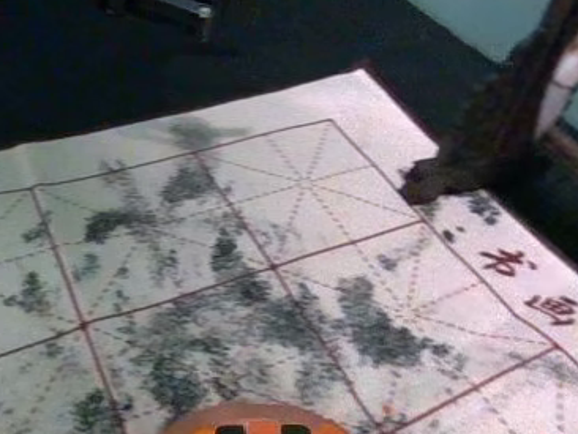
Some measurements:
<question>If I'm looking through this camera, how far away is the spot at pixel (x=27, y=283)?
(A) 2.902 meters (B) 1.341 meters (C) 0.619 meters (D) 0.286 meters</question>
<answer>(D)</answer>
<question>What's the depth to the spot at pixel (x=112, y=68)?
(A) 0.422 meters (B) 0.255 meters (C) 0.154 meters (D) 0.093 meters</question>
<answer>(A)</answer>
<question>Which sits closer to the camera, the spot at pixel (x=574, y=354) or the spot at pixel (x=400, y=163), in this frame?
(A) the spot at pixel (x=400, y=163) (B) the spot at pixel (x=574, y=354)</question>
<answer>(B)</answer>
<question>Distance of the spot at pixel (x=239, y=336) relative to the spot at pixel (x=16, y=275)?
(A) 0.112 meters (B) 0.070 meters</question>
<answer>(A)</answer>
<question>I'm checking: the spot at pixel (x=239, y=336) further than 0.6 meters from the camera?
(A) Yes (B) No</question>
<answer>(B)</answer>
